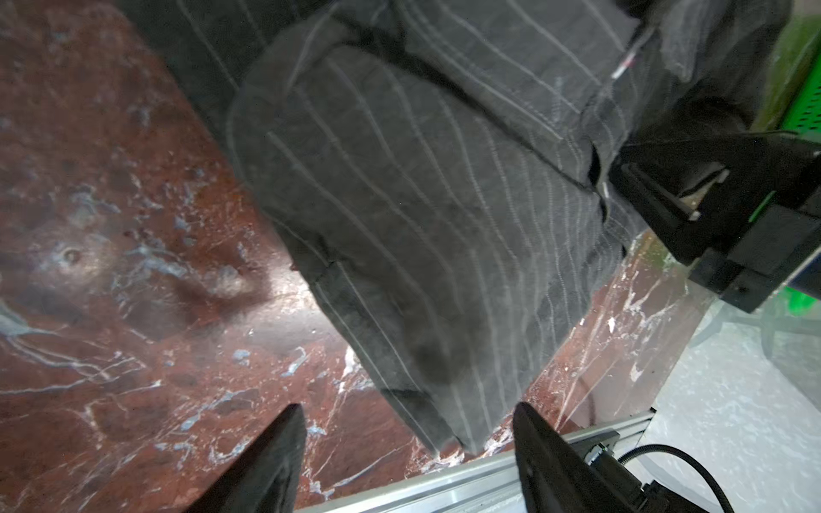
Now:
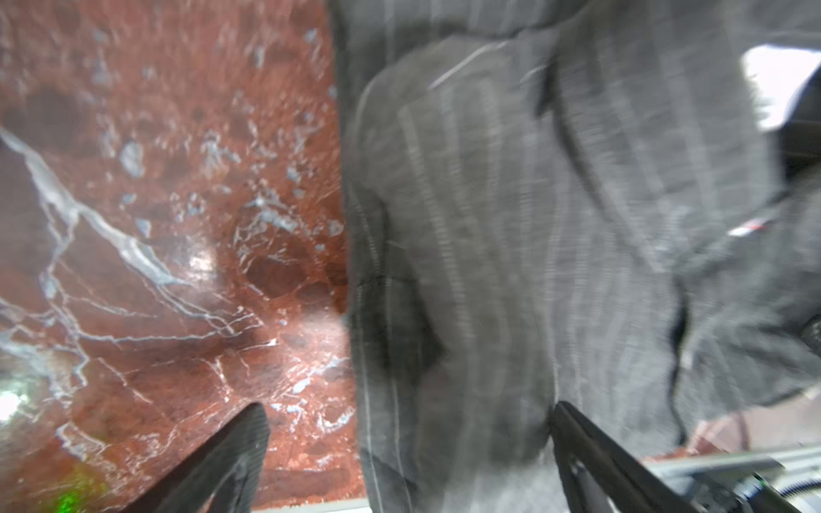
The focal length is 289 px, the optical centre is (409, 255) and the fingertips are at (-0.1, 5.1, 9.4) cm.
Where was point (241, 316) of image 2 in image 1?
[119, 361]
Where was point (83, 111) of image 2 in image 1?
out of view
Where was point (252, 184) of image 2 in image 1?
[134, 233]
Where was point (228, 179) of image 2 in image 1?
[105, 229]
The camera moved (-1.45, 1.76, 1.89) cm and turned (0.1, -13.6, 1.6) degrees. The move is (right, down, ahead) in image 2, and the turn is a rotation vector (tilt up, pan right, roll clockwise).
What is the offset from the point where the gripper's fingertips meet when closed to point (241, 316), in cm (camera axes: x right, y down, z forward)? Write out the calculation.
Same point in image 1: (119, 361)
Lens distortion: small
Without the rotation = (119, 361) rotated by (-0.1, 13.6, -1.6) degrees = (234, 349)
Parallax in y = 349 - 316 = 33 px
Pixels from centre = 349 - 255 = 94 px
Depth = (focal length * move down - pixels from centre * move ahead) / parallax = (289 * 1.76 - 94 * 1.89) / 33 = (508.64 - 177.66) / 33 = 330.98 / 33 = 10.0 cm
Right of the camera = (x - centre x) * depth / focal length = (241 - 409) * 10.0 / 289 = -5.8 cm
Down from the camera = (y - centre y) * depth / focal length = (316 - 255) * 10.0 / 289 = 2.1 cm
Offset = (right, down, depth) - fingertips = (-5.8, 2.1, 10.0) - (-0.1, 5.1, 9.4) = (-5.7, -3.0, 0.6) cm
Between the fingers? no
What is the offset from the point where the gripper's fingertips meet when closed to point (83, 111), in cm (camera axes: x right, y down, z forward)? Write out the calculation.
Same point in image 1: out of view, so can't triangulate
Estimated depth ≈ 7.7 cm
Right of the camera ≈ -8.7 cm
Down from the camera ≈ -3.6 cm
Offset = (right, down, depth) - fingertips = (-8.7, -3.6, 7.7) - (-0.1, 5.1, 9.4) = (-8.6, -8.7, -1.7) cm
Between the fingers? no
